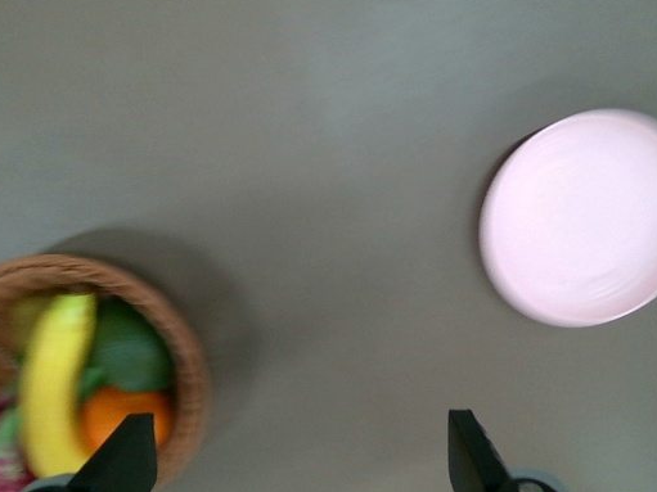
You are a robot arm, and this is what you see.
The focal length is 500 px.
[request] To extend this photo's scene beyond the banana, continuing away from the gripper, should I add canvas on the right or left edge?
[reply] left
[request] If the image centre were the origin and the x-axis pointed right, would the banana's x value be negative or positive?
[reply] negative
